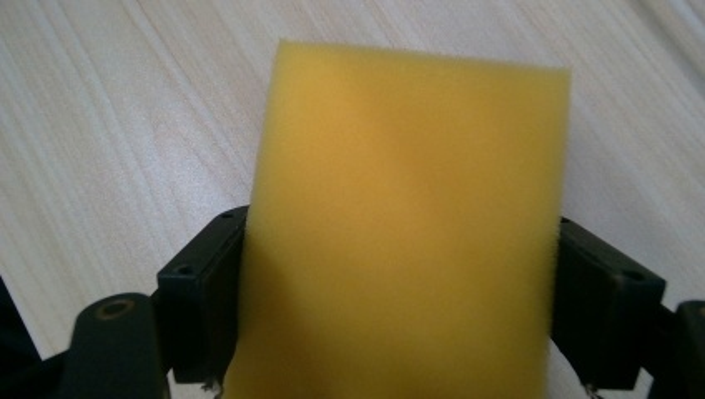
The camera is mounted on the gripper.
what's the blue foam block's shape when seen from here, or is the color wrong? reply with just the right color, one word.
yellow

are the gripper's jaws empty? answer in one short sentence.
no, there's something held between them.

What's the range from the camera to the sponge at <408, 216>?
Approximately 7.9 cm

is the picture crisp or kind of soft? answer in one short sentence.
it's kind of soft and a bit blurry.

